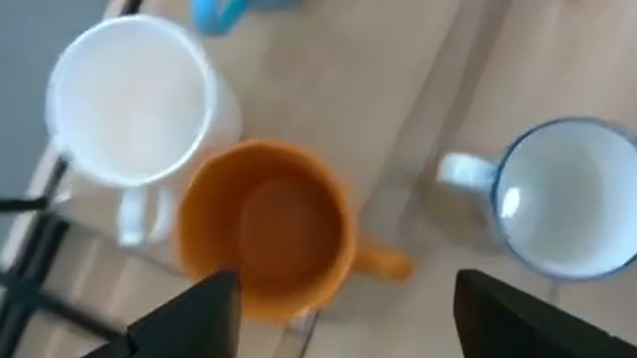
After a 180-degree roll of the camera about its lens axis, is the orange cup at pixel (269, 227) pictured to the right or left of the white cup at pixel (129, 95)?
left
From the camera's view, would pushing the white cup at pixel (129, 95) on its right side make it slide toward the orange cup at pixel (269, 227)?
no
